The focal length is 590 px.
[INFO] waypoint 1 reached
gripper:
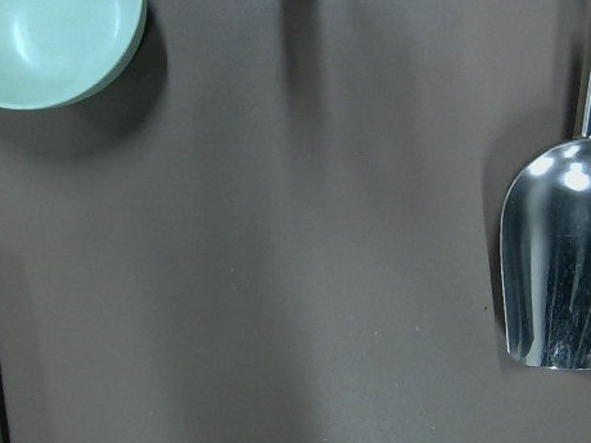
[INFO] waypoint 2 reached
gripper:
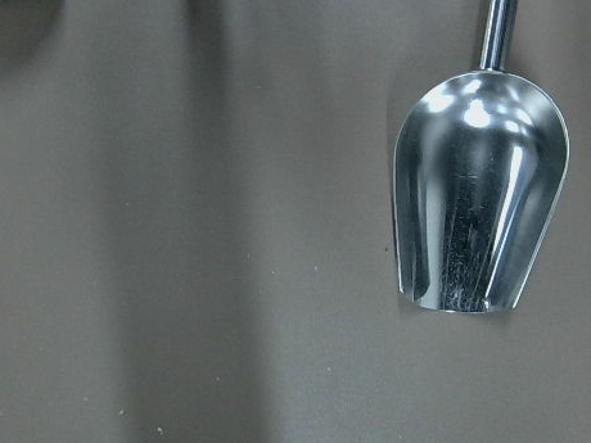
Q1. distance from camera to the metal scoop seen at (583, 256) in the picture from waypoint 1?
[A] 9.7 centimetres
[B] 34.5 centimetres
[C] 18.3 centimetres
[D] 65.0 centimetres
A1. B

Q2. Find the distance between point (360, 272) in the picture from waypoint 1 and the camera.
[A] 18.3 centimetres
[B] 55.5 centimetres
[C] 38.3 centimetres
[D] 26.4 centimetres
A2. C

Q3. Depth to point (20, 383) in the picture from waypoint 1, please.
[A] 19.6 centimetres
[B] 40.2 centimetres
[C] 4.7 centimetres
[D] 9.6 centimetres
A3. B

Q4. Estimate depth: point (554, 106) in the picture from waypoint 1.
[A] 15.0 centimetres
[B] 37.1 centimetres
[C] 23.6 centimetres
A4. B

